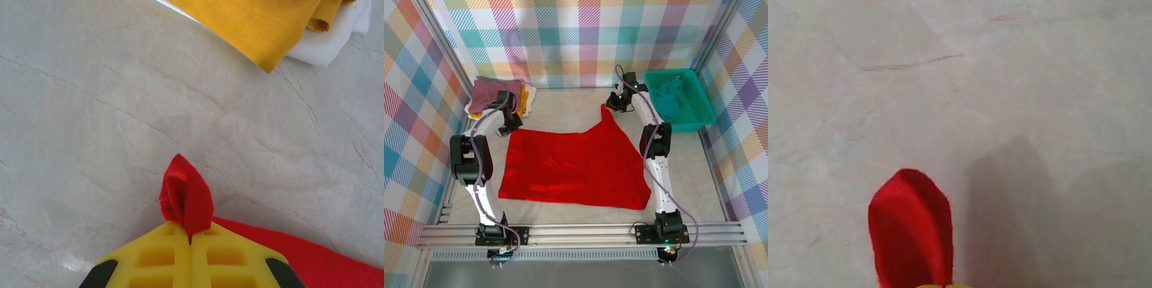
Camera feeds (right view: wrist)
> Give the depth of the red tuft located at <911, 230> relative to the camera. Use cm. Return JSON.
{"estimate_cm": 10.5}
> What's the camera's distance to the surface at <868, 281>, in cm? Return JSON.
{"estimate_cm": 15.0}
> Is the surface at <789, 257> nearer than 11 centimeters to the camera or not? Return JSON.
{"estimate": false}
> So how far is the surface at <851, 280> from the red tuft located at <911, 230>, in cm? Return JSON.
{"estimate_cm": 6.2}
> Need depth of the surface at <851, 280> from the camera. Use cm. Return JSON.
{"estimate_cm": 15.4}
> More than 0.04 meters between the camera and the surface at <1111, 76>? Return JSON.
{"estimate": true}
